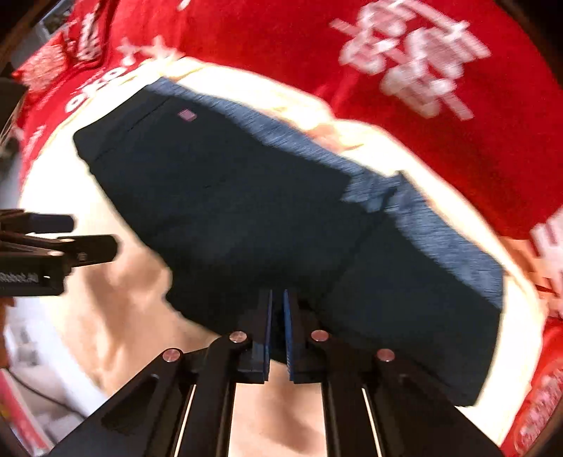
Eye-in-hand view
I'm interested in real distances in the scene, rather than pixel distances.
The straight-line distance between the spot at pixel (91,240) and the spot at pixel (276,131) is 21.3cm.
Out of the spot at pixel (276,131) and the spot at pixel (321,241), closest to the camera is the spot at pixel (321,241).
Comparing how far the spot at pixel (91,240) and the spot at pixel (266,115) are from the camera, the nearer is the spot at pixel (91,240).
The camera is separated from the spot at pixel (304,405) by 15.0cm.
The distance between the lens and the spot at pixel (134,104) is 22.8cm.
The camera is separated from the spot at pixel (191,314) by 16.7cm.
The distance separating the spot at pixel (134,104) and the spot at pixel (321,241) is roughly 33.2cm.
